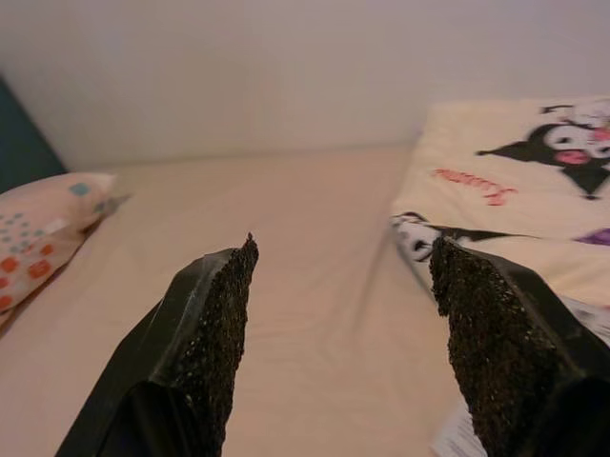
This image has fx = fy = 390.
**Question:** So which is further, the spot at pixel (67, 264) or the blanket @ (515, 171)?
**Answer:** The spot at pixel (67, 264) is further.

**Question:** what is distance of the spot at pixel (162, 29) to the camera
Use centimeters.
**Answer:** 91.7 cm.

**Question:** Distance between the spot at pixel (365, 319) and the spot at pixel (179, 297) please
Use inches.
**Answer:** It's about 19.2 in.

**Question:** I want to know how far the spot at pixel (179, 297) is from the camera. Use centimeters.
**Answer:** 7.3 cm, roughly.

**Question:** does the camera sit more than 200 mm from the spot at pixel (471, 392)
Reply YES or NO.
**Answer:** NO

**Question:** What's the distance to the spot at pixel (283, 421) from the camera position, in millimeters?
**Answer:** I'd estimate 454 mm.

